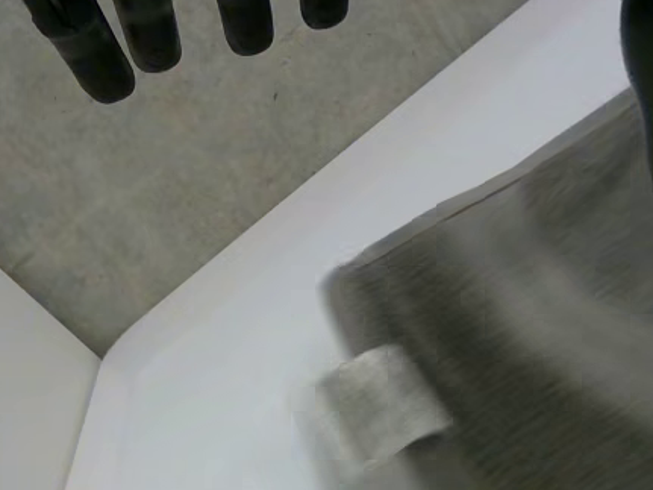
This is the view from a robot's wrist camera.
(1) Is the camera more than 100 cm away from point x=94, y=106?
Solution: no
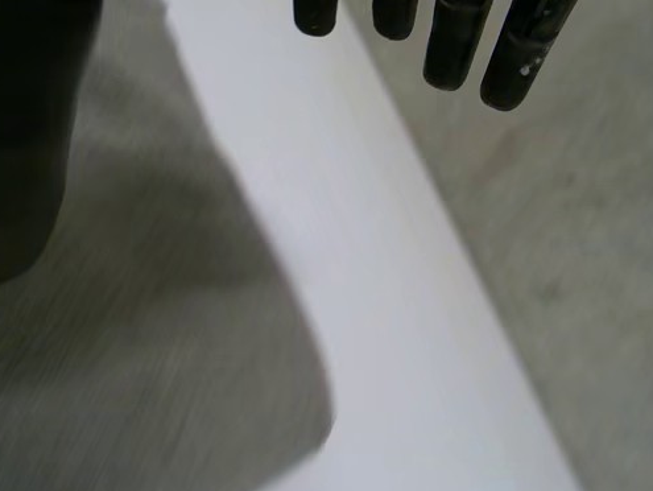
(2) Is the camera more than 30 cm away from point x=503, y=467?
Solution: yes
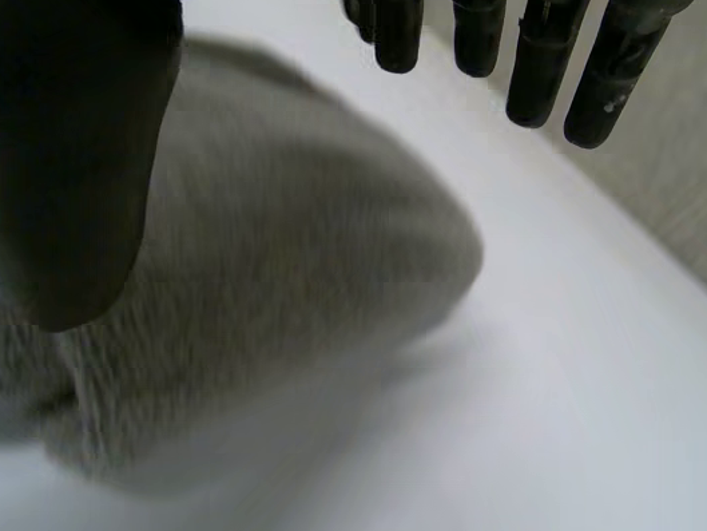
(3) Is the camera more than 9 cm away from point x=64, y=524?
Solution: yes
